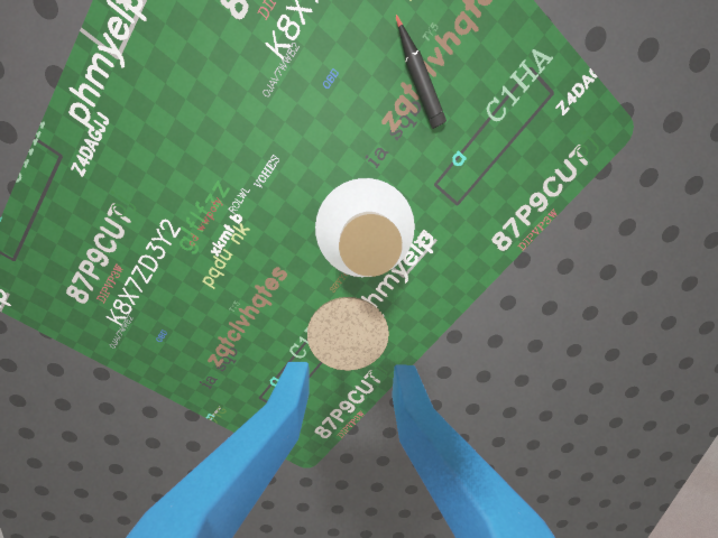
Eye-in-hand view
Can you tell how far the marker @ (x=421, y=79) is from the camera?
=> 23.0 cm
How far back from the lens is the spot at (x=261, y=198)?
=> 26.7 cm
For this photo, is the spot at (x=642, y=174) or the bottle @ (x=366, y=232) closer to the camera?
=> The bottle @ (x=366, y=232)
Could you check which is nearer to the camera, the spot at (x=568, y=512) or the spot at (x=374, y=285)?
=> The spot at (x=374, y=285)
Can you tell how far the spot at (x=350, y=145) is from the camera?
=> 25.5 cm
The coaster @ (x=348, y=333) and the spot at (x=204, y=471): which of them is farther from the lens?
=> The coaster @ (x=348, y=333)
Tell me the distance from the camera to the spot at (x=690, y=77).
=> 24.9 cm
